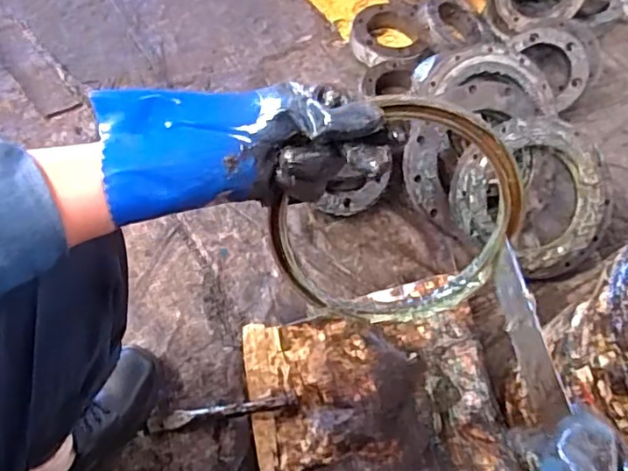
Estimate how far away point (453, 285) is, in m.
0.44
